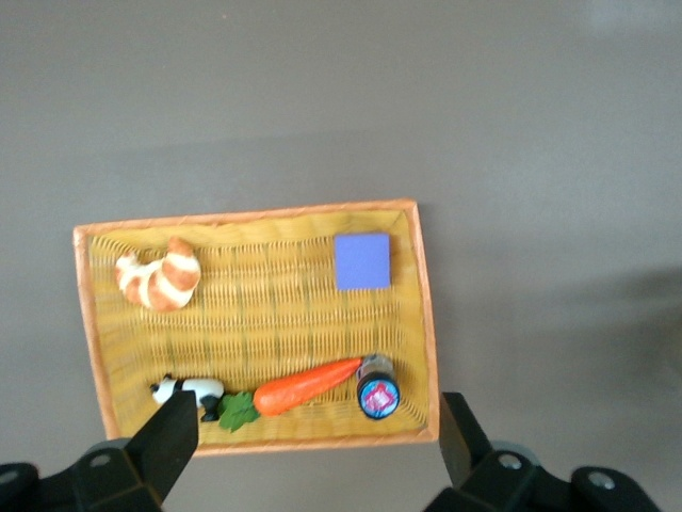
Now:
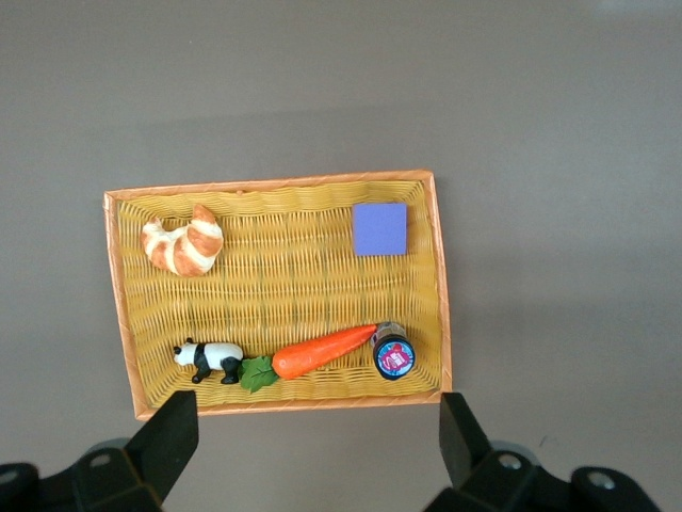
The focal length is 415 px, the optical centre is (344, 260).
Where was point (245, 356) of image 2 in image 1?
[226, 392]
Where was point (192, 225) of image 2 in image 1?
[167, 259]
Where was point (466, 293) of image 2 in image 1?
[455, 323]
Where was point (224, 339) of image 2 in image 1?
[204, 374]
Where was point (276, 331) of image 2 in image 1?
[258, 365]
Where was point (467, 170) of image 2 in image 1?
[454, 194]
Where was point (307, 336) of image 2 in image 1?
[290, 370]
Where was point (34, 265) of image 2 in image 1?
[6, 299]
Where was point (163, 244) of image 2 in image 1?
[137, 280]
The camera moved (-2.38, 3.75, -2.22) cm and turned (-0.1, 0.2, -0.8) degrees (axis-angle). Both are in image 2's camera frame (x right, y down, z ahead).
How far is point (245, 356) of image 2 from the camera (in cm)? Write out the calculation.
Same point in image 1: (226, 392)
Lens distortion: small
Corrected for the turn = (226, 392) rotated by (0.1, -0.2, 0.8) degrees = (223, 390)
Parallax in y = 390 − 356 = 34 px
Pixels from centre = 390 − 260 = 130 px
Depth = (focal length × move down − pixels from centre × move ahead) ÷ parallax = (415 × 3.75 − 130 × (-2.22)) ÷ 34 = (1556.25 − (-288.6)) ÷ 34 = 1844.85 ÷ 34 = 54.3 cm
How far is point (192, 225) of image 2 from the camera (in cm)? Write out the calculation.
Same point in image 1: (167, 259)
Lens distortion: small
Corrected for the turn = (167, 259) rotated by (0.1, -0.2, 0.8) degrees = (165, 256)
Parallax in y = 256 − 225 = 31 px
Pixels from centre = 256 − 260 = -4 px
Depth = (focal length × move down − pixels from centre × move ahead) ÷ parallax = (415 × 3.75 − (-4) × (-2.22)) ÷ 31 = (1556.25 − 8.88) ÷ 31 = 1547.37 ÷ 31 = 49.9 cm
